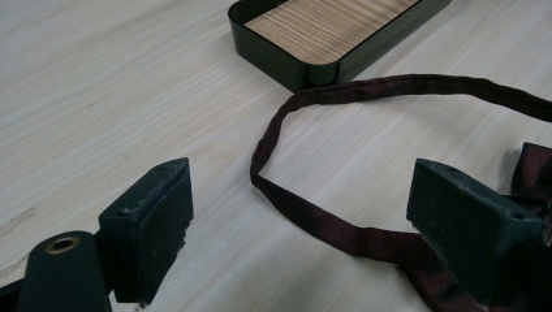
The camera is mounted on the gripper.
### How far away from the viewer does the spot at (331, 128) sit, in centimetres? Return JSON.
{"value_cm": 18.2}

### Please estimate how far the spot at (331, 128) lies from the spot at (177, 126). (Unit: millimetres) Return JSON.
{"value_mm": 101}

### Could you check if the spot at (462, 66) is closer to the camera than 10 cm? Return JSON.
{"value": false}

